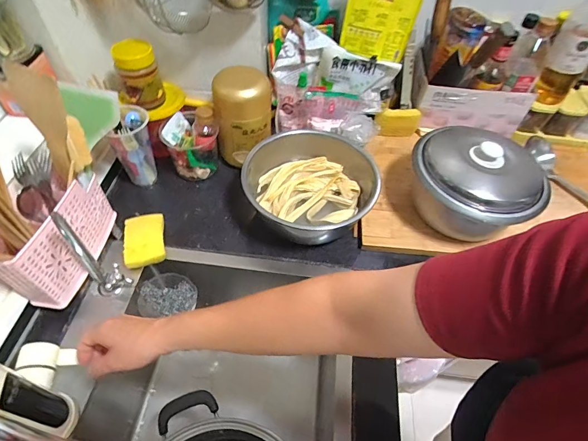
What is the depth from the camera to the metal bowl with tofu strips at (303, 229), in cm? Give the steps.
Opposite edges: (241, 188), (381, 188)
True size across the view ≈ 26.8 cm
Apparent size = 381 − 241 = 140 px
Focal length ≈ 360 px
Distance from the camera = focal length × true size ÷ apparent size = 360 × 26.8 ÷ 140 = 68.9 cm
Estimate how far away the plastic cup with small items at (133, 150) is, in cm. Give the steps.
Opposite edges: (124, 104), (138, 185)
True size across the view ≈ 16.1 cm
Apparent size = √((138 − 124)² + (185 − 104)²) = 82 px
Distance from the camera = focal length × true size ÷ apparent size = 360 × 16.1 ÷ 82 = 70.7 cm
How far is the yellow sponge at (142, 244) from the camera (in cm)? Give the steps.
Opposite edges: (144, 214), (143, 266)
True size across the view ≈ 9.3 cm
Apparent size = √((144 − 143)² + (266 − 214)²) = 52 px
Distance from the camera = focal length × true size ÷ apparent size = 360 × 9.3 ÷ 52 = 64.4 cm
